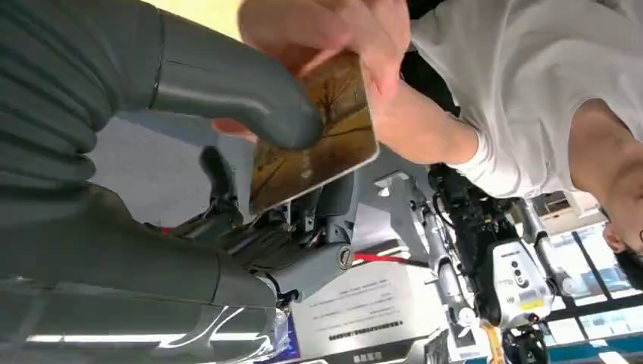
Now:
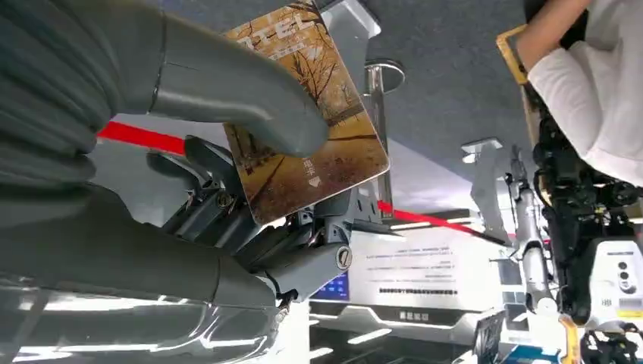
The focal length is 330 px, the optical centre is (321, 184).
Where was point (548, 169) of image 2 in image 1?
[442, 192]
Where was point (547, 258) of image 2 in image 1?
[458, 271]
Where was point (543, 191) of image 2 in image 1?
[442, 212]
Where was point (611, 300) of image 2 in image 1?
[513, 297]
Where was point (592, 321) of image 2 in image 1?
[504, 319]
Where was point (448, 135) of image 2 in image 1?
[360, 174]
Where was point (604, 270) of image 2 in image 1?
[502, 271]
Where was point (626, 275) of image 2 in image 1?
[519, 272]
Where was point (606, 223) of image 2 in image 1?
[496, 230]
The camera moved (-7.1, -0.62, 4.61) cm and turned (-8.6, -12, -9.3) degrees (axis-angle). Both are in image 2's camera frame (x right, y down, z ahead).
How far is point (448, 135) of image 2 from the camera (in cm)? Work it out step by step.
In image 1: (360, 174)
Lens distortion: small
With the camera's turn undone = (360, 174) rotated by (8.6, 12, 9.3) degrees = (439, 135)
Disparity in x = 439 - 448 = -9 px, too small to triangulate
Depth by eye ≈ 298.4 cm
